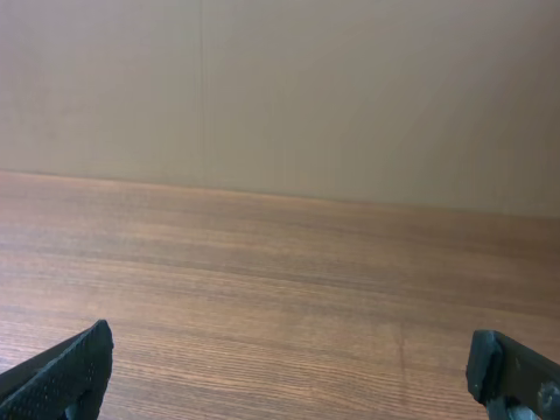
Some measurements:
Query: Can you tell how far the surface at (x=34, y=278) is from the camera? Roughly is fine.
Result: Approximately 42 cm.
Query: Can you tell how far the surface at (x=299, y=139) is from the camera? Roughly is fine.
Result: Approximately 60 cm.
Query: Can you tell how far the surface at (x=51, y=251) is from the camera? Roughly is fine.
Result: Approximately 47 cm.
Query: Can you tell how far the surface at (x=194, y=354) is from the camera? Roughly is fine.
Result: Approximately 33 cm.
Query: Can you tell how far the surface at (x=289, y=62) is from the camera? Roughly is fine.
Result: Approximately 56 cm.
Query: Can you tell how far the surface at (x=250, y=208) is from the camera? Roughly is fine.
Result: Approximately 59 cm.
